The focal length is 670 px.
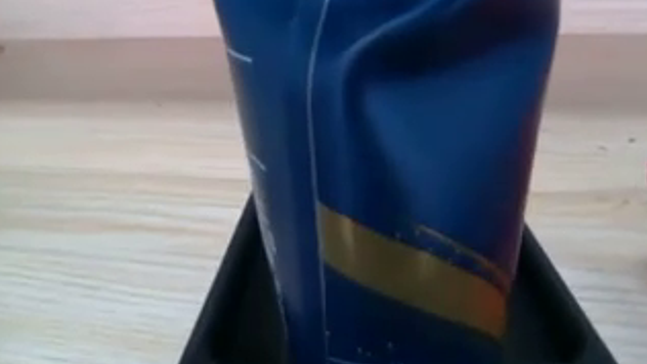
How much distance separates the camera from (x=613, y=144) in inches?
12.73

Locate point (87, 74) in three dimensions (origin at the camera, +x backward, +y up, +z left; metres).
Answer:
(-0.487, 0.078, 0.173)

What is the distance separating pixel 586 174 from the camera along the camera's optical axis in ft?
0.991

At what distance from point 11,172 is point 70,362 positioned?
6.73 inches

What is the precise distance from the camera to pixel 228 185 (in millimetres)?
324

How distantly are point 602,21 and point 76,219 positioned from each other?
1.172 ft

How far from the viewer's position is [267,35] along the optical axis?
59 mm

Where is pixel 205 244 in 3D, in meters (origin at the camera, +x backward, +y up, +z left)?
(-0.281, -0.027, 0.049)

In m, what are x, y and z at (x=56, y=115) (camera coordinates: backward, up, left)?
(-0.424, 0.042, 0.170)

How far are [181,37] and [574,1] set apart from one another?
299mm

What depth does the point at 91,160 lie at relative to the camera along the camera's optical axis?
36.2 centimetres

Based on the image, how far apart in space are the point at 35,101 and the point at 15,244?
0.614 ft

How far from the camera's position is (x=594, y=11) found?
0.448 metres

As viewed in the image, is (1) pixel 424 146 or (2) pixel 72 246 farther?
(2) pixel 72 246

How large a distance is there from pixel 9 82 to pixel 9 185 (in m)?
0.176

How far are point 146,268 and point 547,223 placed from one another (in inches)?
6.49

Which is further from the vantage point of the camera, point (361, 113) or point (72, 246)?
point (72, 246)

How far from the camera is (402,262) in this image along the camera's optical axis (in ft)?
0.212

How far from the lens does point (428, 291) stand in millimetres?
66

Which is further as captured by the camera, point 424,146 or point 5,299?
point 5,299

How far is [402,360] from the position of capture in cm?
7.1
